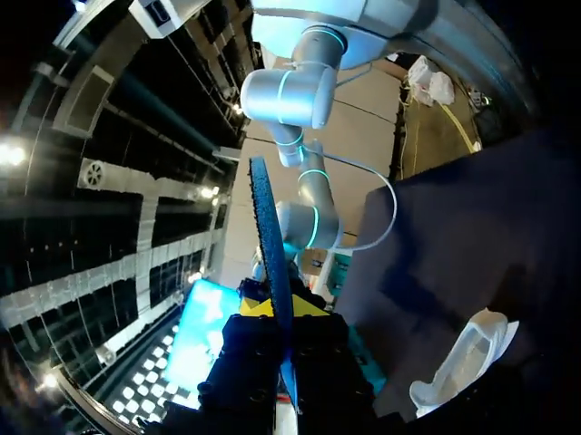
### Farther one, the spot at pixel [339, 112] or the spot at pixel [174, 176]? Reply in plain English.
It would be the spot at pixel [174, 176].

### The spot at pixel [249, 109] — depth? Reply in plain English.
Around 33 cm.

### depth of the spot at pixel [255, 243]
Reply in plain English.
I'd estimate 235 cm.

